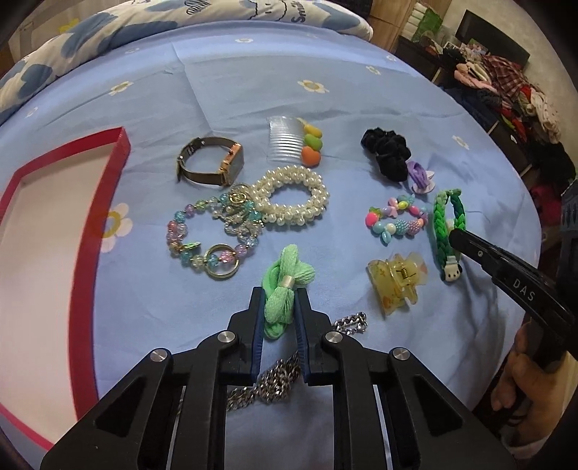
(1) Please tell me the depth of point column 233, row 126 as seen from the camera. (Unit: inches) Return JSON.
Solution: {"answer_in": 8.3}
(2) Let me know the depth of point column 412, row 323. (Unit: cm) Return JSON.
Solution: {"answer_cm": 13.4}
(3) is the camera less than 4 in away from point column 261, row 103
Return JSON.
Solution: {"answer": false}
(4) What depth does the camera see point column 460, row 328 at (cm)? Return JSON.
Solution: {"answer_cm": 13.0}
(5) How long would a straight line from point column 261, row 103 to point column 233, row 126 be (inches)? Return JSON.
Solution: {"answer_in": 2.5}
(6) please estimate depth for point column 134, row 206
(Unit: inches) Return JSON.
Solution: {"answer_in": 6.0}
